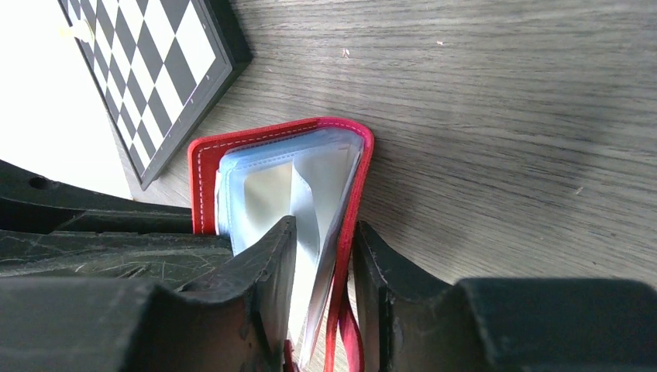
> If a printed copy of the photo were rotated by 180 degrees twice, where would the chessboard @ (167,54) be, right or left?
Left
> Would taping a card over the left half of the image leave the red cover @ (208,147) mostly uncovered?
No
